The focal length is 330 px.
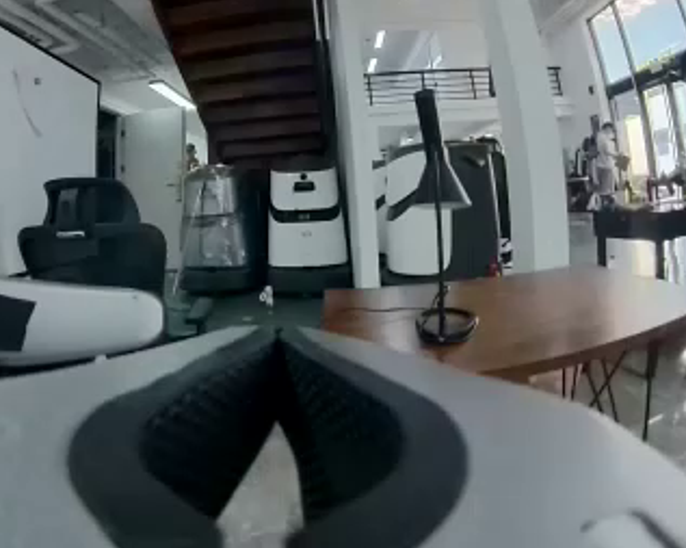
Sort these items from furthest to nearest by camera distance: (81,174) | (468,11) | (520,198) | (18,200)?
(468,11) > (520,198) > (81,174) > (18,200)

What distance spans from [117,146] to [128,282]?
3.696 metres

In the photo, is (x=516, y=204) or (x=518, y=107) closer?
(x=518, y=107)

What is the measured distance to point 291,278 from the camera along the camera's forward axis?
2.509 m

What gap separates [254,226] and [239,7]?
72.67 inches

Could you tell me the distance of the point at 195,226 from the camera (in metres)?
2.592

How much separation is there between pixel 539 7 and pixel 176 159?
7.378 meters

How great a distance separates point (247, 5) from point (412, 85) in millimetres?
6256

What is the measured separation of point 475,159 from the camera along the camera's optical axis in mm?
1918

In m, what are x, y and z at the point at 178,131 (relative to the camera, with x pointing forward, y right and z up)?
(3.385, -2.010, 1.677)

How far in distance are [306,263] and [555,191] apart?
1.690m

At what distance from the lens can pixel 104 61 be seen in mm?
2431

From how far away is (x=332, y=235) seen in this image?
2.525 meters

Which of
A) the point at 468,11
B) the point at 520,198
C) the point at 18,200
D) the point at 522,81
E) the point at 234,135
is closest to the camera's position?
the point at 18,200

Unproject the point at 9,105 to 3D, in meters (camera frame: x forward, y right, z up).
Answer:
(0.664, -1.149, 0.499)

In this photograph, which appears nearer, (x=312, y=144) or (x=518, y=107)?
(x=518, y=107)

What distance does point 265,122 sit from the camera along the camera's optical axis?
3.003m

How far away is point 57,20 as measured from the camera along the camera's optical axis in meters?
1.463

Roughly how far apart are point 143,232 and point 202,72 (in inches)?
90.53

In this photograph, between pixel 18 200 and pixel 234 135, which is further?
pixel 234 135

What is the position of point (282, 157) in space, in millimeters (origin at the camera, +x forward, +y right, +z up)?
(3372, -649, 1262)

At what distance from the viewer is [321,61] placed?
8.117 ft

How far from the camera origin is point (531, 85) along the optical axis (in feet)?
4.686
